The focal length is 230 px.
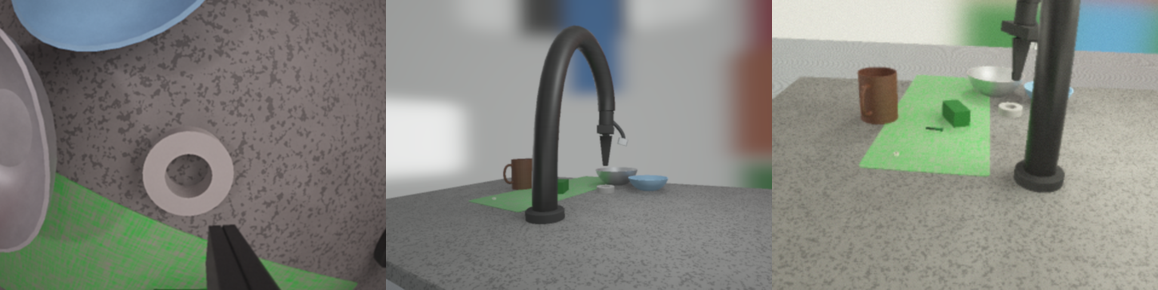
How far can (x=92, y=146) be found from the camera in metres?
0.157

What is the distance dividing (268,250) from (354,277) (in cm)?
19.5

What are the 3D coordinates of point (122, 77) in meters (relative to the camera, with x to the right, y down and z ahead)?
(-0.049, -0.047, 0.147)

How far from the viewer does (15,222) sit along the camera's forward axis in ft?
0.424

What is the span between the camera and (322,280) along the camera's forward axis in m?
0.220

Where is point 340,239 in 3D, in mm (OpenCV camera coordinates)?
(171, 105, 205)

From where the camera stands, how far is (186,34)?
14.3 cm

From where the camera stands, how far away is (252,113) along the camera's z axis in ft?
0.527

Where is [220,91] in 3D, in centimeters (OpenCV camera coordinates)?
(2.0, -3.7, 15.5)

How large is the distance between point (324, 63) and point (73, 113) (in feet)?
0.657

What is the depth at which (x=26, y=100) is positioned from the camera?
0.137 meters

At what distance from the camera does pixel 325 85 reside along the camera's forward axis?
15.9 centimetres

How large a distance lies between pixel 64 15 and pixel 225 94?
0.127 meters

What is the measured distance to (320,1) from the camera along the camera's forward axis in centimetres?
14.0

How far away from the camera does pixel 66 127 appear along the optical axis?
152mm
